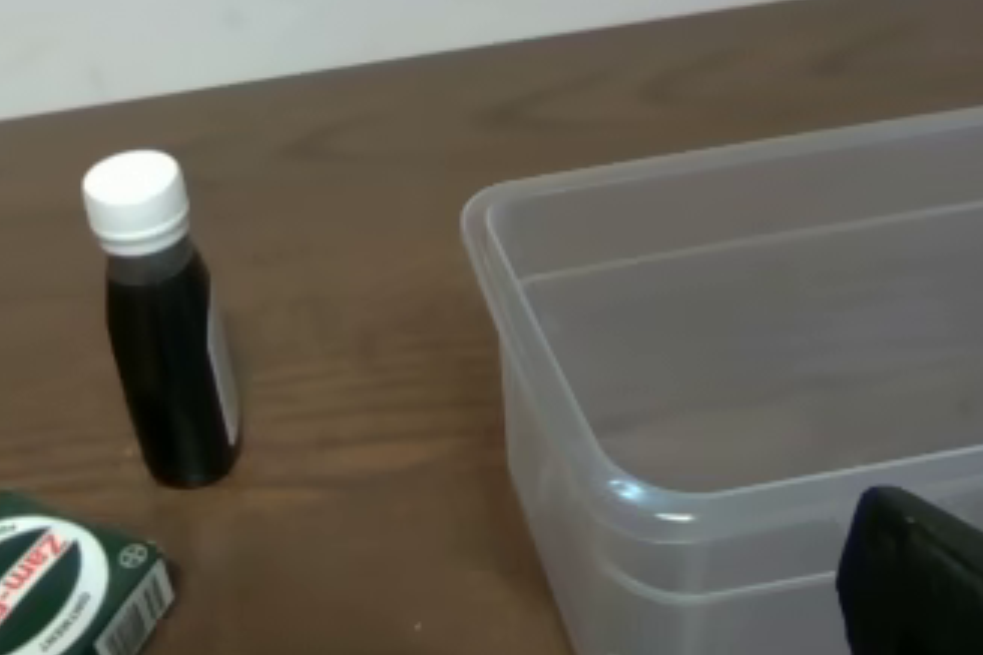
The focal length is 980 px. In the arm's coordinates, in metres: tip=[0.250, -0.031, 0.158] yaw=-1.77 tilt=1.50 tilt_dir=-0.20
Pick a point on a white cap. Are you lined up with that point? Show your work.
White cap: pixel (130, 184)
Where the gripper would land if lowered vertically: below the picture
Offset right in the picture: about -0.072 m
Offset up in the picture: about 0.195 m
Picture right, in the arm's axes = (cos(yaw), sin(yaw)) = (cos(-1.77), sin(-1.77)) = (-0.198, -0.980)
Picture up, in the arm's axes = (-sin(yaw), cos(yaw)) = (0.980, -0.198)
Move = offset right * picture right + offset up * picture up = -0.072 * (-0.198, -0.980) + 0.195 * (0.980, -0.198) = (0.205, 0.032) m
Goal = tip + move = (0.250, -0.031) + (0.205, 0.032) = (0.455, 0.001) m
Length of the move = sqrt(0.205^2 + 0.032^2) = 0.207 m
Lined up (within 0.02 m)? 0.207 >= 0.02, so no
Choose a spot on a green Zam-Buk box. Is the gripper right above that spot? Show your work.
Green Zam-Buk box: pixel (52, 593)
Where the gripper would land if lowered vertically: below the picture
Offset right in the picture: about -0.097 m
Offset up in the picture: about 0.119 m
Picture right, in the arm's axes = (cos(yaw), sin(yaw)) = (cos(-1.77), sin(-1.77)) = (-0.198, -0.980)
Picture up, in the arm's axes = (-sin(yaw), cos(yaw)) = (0.980, -0.198)
Move = offset right * picture right + offset up * picture up = -0.097 * (-0.198, -0.980) + 0.119 * (0.980, -0.198) = (0.136, 0.071) m
Goal = tip + move = (0.250, -0.031) + (0.136, 0.071) = (0.386, 0.040) m
Length of the move = sqrt(0.136^2 + 0.071^2) = 0.153 m
Lined up (within 0.02 m)? 0.153 >= 0.02, so no
